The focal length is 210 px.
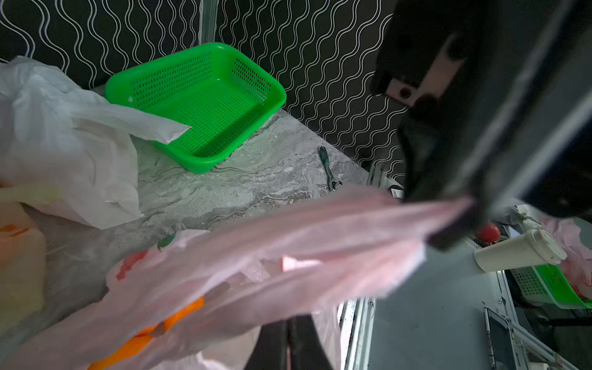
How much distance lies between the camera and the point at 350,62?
59.4 centimetres

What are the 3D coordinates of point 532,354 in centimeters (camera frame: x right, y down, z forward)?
(67.3, 47.0, 58.1)

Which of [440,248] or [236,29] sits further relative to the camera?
[236,29]

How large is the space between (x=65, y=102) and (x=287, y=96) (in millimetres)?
587

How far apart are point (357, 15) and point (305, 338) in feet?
2.104

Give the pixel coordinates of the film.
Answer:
[319, 243]

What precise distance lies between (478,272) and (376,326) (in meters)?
0.490

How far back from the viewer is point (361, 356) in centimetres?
41.5

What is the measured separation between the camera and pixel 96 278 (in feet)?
1.058

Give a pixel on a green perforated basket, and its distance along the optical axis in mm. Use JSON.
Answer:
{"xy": [198, 102], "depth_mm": 583}

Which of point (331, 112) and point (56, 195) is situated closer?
point (56, 195)

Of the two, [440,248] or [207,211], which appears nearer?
[440,248]

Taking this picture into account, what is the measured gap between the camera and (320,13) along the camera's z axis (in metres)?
0.554

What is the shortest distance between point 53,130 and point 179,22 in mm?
548

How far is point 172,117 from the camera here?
52.2cm

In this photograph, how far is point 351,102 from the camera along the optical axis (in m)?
0.661

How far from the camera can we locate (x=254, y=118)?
63.9 cm

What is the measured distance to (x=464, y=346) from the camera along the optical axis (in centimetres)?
52.2

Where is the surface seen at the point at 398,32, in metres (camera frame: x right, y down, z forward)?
(0.049, -0.061, 0.094)
